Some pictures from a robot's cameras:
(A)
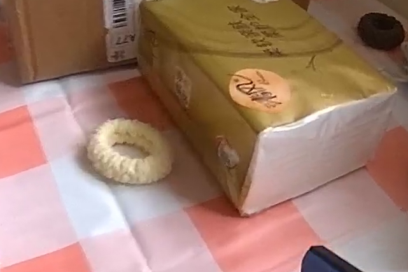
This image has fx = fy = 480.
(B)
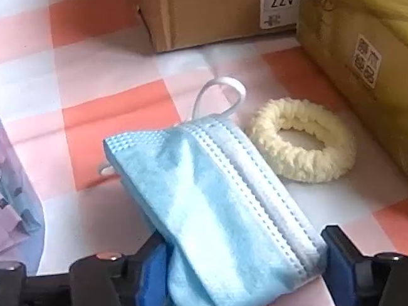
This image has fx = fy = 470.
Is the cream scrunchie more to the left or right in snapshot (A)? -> left
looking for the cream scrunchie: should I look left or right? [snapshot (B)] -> right
